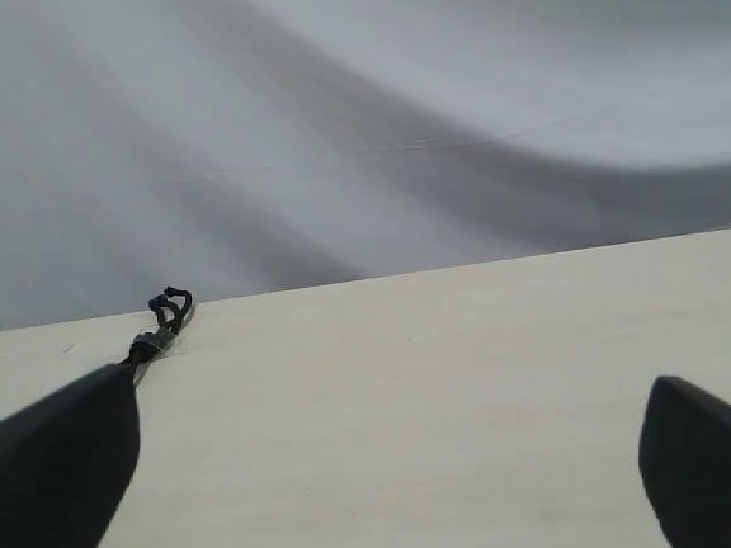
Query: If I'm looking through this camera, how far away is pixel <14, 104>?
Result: 32.0 inches or so.
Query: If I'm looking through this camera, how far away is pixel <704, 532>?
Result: 3.9 inches or so.
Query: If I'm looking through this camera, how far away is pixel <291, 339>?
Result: 24.1 inches or so.
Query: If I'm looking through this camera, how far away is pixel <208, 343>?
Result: 25.2 inches or so.
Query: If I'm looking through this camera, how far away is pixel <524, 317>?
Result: 22.0 inches or so.
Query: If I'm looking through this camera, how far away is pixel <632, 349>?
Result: 19.0 inches or so.
